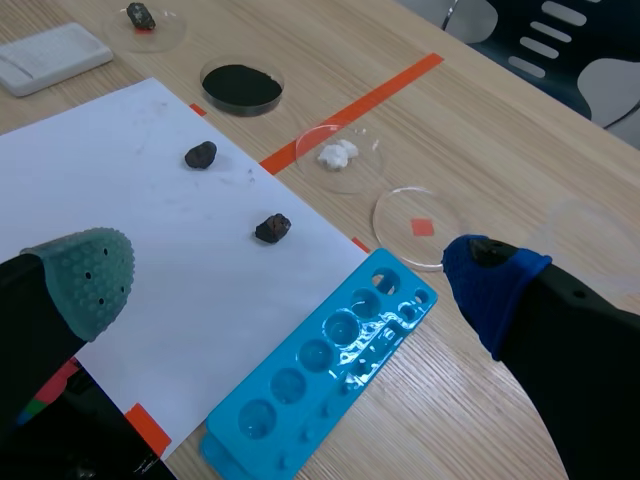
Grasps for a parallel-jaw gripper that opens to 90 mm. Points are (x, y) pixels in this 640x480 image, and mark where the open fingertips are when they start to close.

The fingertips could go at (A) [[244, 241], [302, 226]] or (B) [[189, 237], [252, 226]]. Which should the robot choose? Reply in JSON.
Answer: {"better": "A", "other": "misses"}

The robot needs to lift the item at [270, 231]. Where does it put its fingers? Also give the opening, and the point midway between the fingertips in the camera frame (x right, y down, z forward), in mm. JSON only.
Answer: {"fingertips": [[266, 215], [281, 253]], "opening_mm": 39, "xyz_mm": [-45, -3, 333]}

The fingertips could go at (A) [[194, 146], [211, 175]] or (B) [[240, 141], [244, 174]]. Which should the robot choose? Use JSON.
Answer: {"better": "A", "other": "misses"}

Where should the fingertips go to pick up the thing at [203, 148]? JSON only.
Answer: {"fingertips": [[196, 184], [215, 138]]}

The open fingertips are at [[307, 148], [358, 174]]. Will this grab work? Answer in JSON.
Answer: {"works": true}

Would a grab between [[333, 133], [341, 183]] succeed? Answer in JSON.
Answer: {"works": true}

